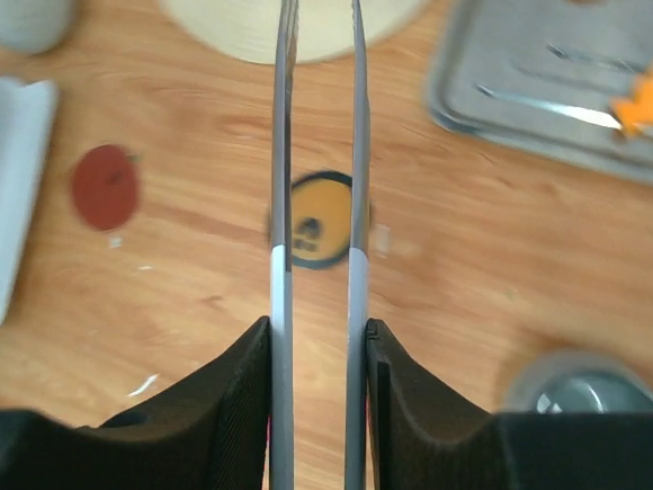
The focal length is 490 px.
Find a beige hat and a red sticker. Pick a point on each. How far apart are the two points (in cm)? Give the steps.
Beige hat: at (232, 23), depth ≈ 44.2 cm
Red sticker: at (106, 177), depth ≈ 46.4 cm
Difference across the image ≈ 18.7 cm
Depth difference = 46.4 − 44.2 = 2.2 cm
Total distance = √(difference across the image² + depth difference²) = √(18.7² + 2.2²) = 18.8 cm
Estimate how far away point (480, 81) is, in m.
0.393
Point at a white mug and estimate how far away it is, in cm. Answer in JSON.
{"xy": [26, 25], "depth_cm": 44.1}
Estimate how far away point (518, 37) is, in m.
0.390
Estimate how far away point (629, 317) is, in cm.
35.2
